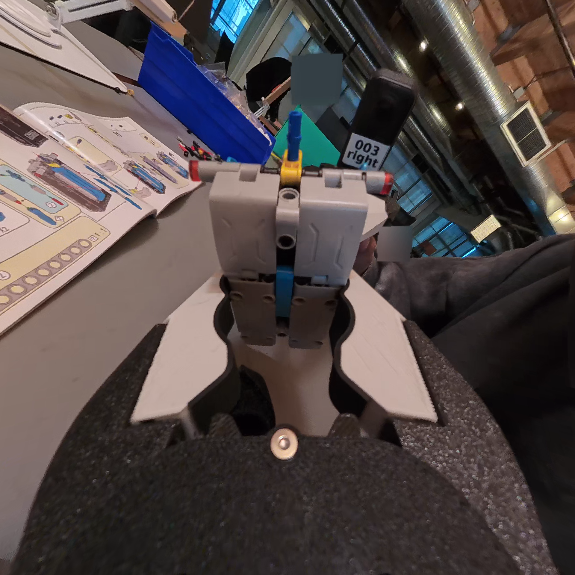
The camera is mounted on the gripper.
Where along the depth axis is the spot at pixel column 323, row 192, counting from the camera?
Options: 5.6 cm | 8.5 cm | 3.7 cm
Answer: 8.5 cm
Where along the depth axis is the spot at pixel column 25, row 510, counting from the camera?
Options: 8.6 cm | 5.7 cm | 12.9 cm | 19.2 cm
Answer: 8.6 cm
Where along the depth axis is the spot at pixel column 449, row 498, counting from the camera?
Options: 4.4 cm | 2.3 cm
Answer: 4.4 cm
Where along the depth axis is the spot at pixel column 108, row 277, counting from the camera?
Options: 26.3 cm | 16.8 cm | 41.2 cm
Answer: 16.8 cm
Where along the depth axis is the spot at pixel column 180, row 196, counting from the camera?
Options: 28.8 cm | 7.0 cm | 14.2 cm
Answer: 28.8 cm
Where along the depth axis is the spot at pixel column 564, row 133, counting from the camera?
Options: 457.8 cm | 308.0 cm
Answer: 308.0 cm
